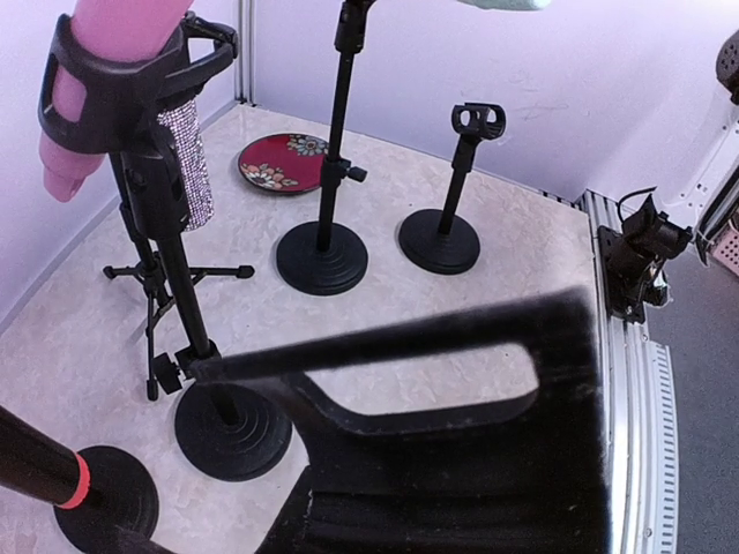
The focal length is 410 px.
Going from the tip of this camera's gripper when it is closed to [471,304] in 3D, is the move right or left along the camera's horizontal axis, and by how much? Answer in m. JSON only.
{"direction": "right", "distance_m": 0.123}

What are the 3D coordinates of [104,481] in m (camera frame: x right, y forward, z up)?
(-0.236, 0.277, -0.181)

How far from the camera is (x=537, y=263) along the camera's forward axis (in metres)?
0.558

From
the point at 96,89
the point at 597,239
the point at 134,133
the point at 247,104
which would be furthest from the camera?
the point at 247,104

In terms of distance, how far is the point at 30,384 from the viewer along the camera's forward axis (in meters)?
0.328

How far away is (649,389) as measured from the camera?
1.430 feet

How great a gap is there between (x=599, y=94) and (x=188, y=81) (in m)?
0.678

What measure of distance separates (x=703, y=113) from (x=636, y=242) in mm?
324

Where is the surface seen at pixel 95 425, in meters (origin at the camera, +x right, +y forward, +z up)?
(-0.273, 0.323, -0.146)

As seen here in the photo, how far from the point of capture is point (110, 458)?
0.294 meters

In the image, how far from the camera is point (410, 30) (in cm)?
61.3

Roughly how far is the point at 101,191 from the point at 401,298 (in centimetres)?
46.6

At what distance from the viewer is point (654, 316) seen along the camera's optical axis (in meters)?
0.520

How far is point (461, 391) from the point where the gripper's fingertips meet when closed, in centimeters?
34.0

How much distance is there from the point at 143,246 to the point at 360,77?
21.58 inches

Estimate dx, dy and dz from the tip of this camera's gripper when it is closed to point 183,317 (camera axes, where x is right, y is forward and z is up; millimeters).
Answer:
(-104, 112, 29)

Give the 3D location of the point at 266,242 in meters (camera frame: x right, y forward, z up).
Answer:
(-0.133, 0.508, 0.044)

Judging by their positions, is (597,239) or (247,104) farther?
(247,104)

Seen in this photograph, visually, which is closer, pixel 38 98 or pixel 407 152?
pixel 38 98

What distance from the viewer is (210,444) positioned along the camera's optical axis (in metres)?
0.323

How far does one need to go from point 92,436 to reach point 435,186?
0.580 meters

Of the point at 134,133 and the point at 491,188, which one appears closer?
the point at 134,133

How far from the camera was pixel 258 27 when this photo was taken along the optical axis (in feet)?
2.243

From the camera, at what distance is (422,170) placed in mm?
661

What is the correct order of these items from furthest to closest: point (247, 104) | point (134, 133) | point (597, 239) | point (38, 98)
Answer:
point (247, 104)
point (597, 239)
point (38, 98)
point (134, 133)

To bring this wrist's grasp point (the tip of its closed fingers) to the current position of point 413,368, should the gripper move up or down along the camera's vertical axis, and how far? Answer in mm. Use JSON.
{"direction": "down", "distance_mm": 45}

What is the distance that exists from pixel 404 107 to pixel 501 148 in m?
0.201
